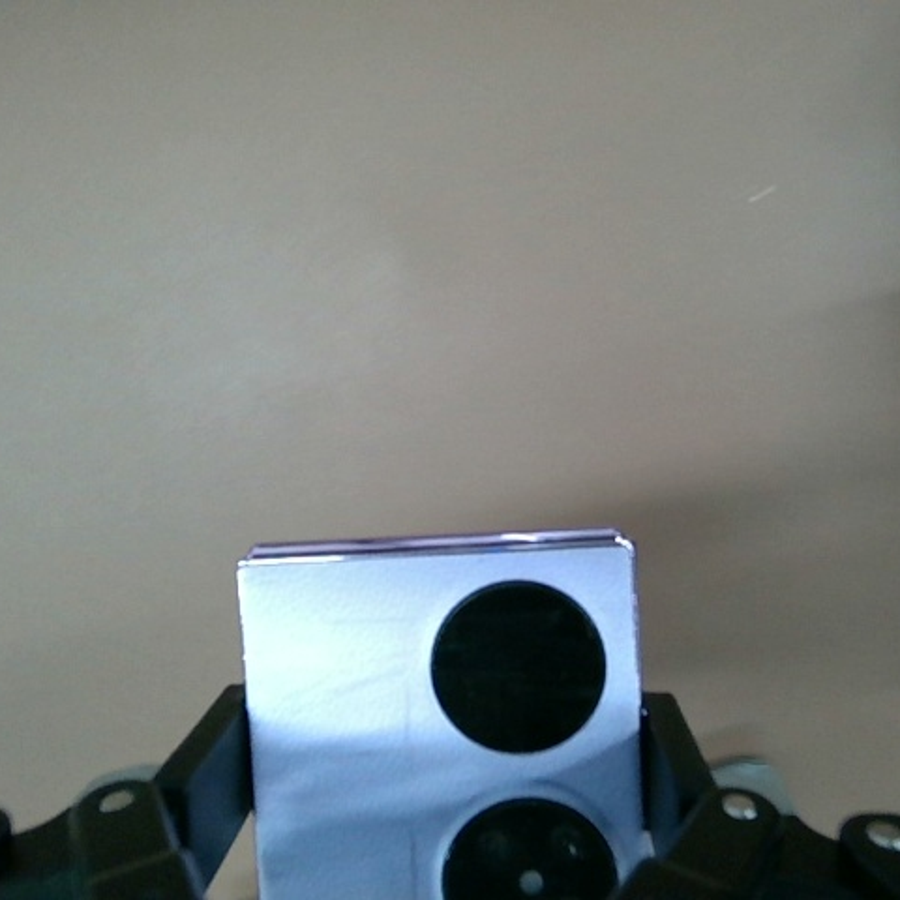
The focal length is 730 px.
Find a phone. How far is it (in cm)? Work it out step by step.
Position in the image: (445, 689)
Edges: (252, 730), (638, 712)
Size in pixels = sqrt((638 - 252)^2 + (730 - 712)^2) = 386 px
True size ≈ 7.3 cm
Depth = focal length * true size / size in pixels = 730 * 7.3 / 386 = 13.8 cm
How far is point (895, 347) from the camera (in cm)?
38.7
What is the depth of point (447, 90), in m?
0.37
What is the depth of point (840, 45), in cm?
37.5
